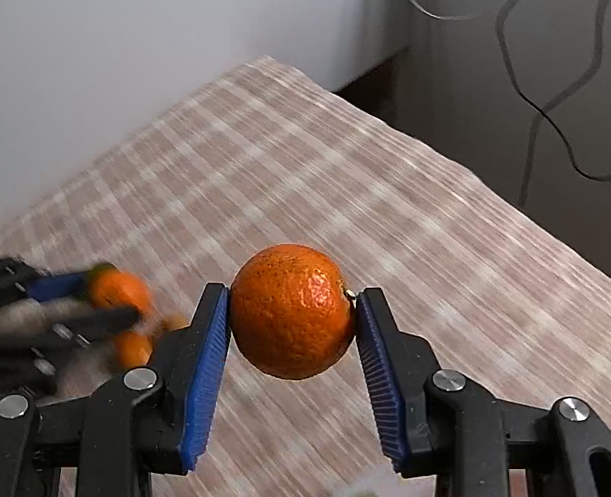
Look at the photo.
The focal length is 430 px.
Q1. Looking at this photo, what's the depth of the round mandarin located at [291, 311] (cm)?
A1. 10.9 centimeters

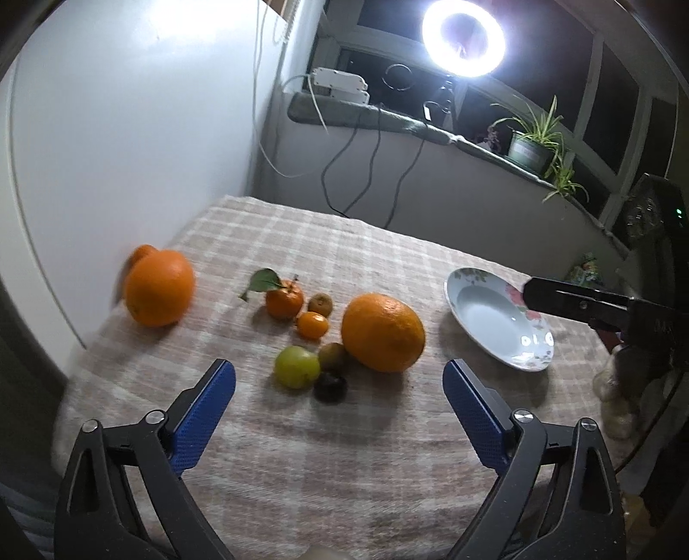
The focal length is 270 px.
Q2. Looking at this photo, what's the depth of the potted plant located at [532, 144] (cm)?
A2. 56.8 centimeters

